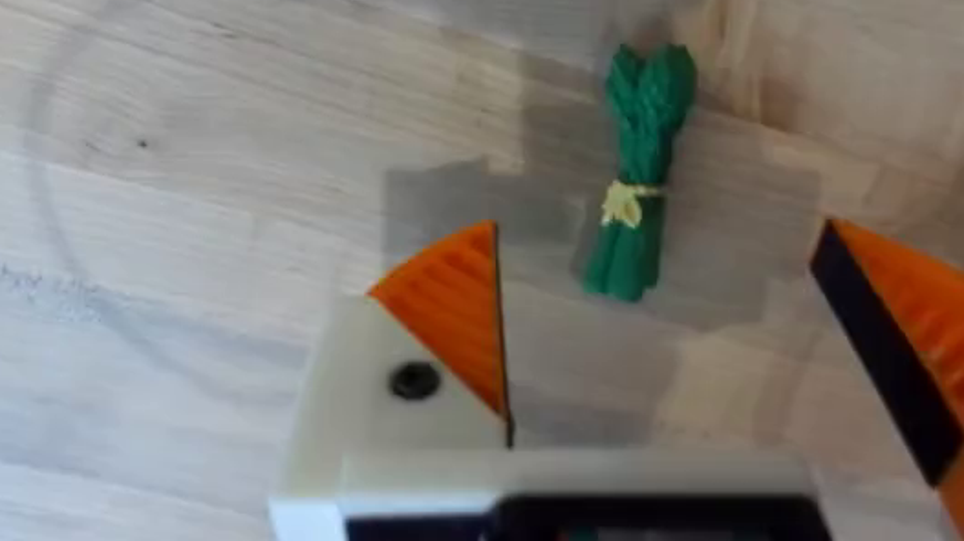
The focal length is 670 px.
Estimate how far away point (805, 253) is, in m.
0.290
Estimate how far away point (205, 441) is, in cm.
29.3
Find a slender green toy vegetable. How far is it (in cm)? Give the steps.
Location: (650, 83)
Endpoints: (625, 300), (655, 53)
Size in pixels = √((655 − 625)² + (300 − 53)²) = 249 px
True size ≈ 9.5 cm
Depth = focal length × true size / size in pixels = 670 × 9.5 / 249 = 25.6 cm
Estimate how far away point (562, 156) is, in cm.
27.2
